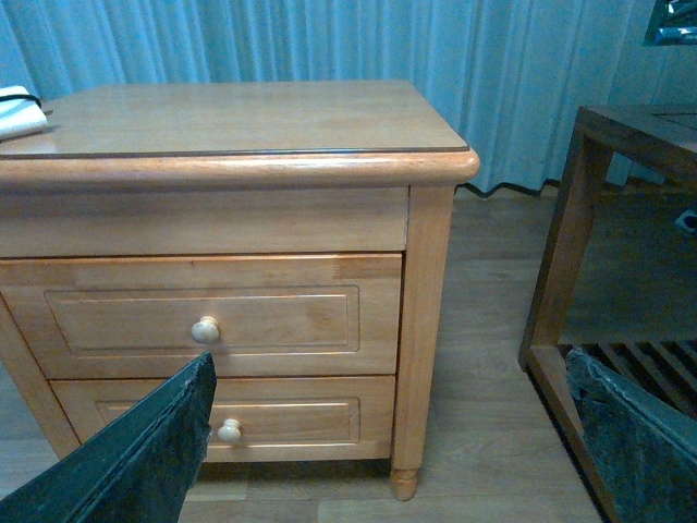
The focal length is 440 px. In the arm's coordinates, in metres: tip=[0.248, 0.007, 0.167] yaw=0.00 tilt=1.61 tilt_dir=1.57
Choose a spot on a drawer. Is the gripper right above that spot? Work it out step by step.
Drawer: at (294, 315)
Spot straight below the gripper: below the image
Offset right in the image ≈ -0.066 m
Offset up in the image ≈ 0.267 m
Image right, in the arm's axes = (cos(yaw), sin(yaw)) = (cos(0.00), sin(0.00)) = (1.000, 0.000)
Image up, in the arm's axes = (-sin(yaw), cos(yaw)) = (0.000, 1.000)
Move = offset right * image right + offset up * image up = -0.066 * (1.000, 0.000) + 0.267 * (0.000, 1.000) = (-0.066, 0.267) m
Goal = tip + move = (0.248, 0.007) + (-0.066, 0.267) = (0.182, 0.274) m
Distance to move = sqrt((-0.066)^2 + 0.267^2) = 0.275 m
Lined up (within 0.02 m)? 0.275 >= 0.02, so no
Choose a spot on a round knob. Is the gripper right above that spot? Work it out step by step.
Round knob: at (204, 331)
Spot straight below the gripper: below the image
Offset right in the image ≈ -0.150 m
Offset up in the image ≈ 0.252 m
Image right, in the arm's axes = (cos(yaw), sin(yaw)) = (cos(0.00), sin(0.00)) = (1.000, 0.000)
Image up, in the arm's axes = (-sin(yaw), cos(yaw)) = (0.000, 1.000)
Move = offset right * image right + offset up * image up = -0.150 * (1.000, 0.000) + 0.252 * (0.000, 1.000) = (-0.150, 0.252) m
Goal = tip + move = (0.248, 0.007) + (-0.150, 0.252) = (0.098, 0.259) m
Distance to move = sqrt((-0.150)^2 + 0.252^2) = 0.293 m
Lined up (within 0.02 m)? 0.293 >= 0.02, so no
